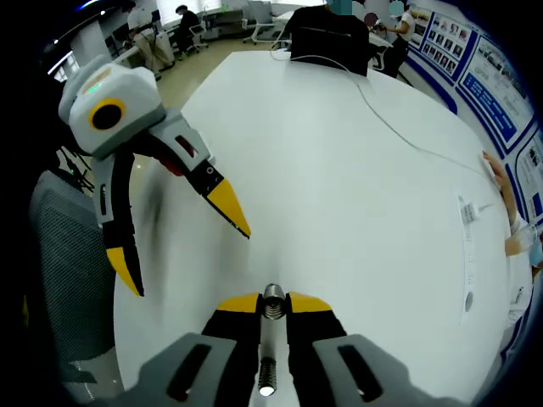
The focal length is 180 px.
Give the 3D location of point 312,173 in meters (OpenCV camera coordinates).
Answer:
(0.049, -0.047, 0.225)

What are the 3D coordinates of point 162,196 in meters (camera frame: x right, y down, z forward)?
(-0.153, -0.018, 0.209)

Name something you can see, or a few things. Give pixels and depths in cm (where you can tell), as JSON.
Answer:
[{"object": "pin", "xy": [267, 375]}, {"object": "spring", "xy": [271, 302], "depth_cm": 11.1}]

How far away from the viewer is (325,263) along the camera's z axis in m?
0.18

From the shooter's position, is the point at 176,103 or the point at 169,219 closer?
the point at 169,219

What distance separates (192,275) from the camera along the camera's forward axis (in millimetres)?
174

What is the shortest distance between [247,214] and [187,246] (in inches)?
3.14

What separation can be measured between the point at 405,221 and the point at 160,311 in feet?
1.10

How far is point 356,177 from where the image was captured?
8.83 inches

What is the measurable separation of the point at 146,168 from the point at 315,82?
382 millimetres

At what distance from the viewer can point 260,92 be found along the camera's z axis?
11.73 inches

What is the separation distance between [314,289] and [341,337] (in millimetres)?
124

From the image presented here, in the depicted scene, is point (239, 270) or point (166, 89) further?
point (166, 89)

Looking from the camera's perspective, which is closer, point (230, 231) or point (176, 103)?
point (230, 231)

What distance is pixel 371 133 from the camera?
0.26 m

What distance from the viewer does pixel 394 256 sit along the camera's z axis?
7.22 inches

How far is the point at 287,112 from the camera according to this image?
27.2 centimetres

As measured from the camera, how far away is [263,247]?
0.19 m
